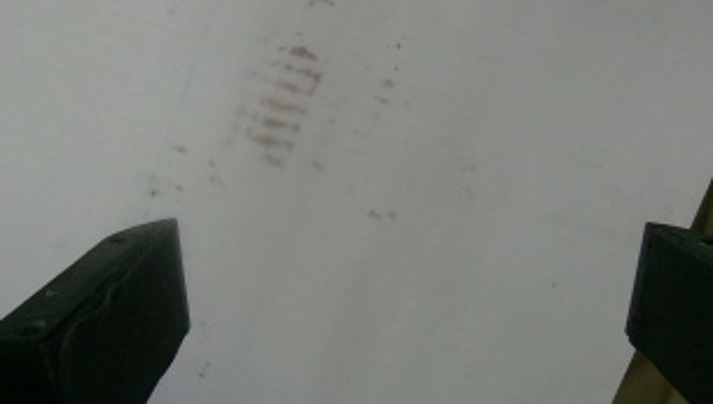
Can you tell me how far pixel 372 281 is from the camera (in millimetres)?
294

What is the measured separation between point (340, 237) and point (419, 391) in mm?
99

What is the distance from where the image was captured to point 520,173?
0.285 metres

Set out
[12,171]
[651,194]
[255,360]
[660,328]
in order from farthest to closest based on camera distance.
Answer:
1. [12,171]
2. [255,360]
3. [651,194]
4. [660,328]

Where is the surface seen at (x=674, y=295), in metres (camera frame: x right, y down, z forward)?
(0.053, 0.016, 0.084)

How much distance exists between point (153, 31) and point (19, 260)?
169mm

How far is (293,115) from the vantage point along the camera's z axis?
30.1 centimetres

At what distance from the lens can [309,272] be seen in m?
0.298

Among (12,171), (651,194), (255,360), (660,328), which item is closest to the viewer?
(660,328)

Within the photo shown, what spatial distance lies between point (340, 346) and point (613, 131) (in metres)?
0.196

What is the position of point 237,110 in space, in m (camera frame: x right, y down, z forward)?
(-0.072, -0.055, 0.306)

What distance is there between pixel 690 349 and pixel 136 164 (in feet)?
0.997

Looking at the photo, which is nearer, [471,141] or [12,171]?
[471,141]

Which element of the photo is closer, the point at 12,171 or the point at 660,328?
the point at 660,328

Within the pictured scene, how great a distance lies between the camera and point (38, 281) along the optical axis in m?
0.320

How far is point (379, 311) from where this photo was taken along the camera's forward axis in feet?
0.961

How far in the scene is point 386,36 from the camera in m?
0.296

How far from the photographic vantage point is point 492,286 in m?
0.285

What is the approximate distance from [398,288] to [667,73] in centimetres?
18.9

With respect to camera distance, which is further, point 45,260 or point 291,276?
point 45,260

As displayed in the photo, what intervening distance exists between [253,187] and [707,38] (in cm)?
26.6

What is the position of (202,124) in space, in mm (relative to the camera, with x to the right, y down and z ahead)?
(-94, -47, 308)

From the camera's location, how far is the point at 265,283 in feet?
0.990
